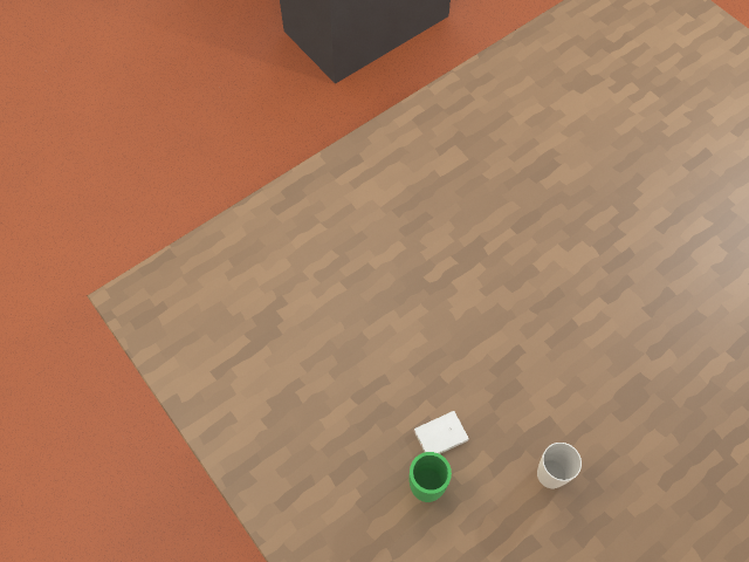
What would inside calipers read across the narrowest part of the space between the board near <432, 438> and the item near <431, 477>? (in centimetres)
1
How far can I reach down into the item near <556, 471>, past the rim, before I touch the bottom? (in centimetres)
7
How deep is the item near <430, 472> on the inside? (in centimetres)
7
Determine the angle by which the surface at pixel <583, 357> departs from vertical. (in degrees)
90
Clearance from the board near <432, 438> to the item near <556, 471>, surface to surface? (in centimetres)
10
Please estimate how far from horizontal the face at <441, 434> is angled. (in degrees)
1
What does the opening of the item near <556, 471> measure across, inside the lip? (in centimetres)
5
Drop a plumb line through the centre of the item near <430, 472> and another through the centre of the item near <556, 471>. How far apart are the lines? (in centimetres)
17
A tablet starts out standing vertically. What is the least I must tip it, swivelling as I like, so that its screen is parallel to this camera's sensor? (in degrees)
63
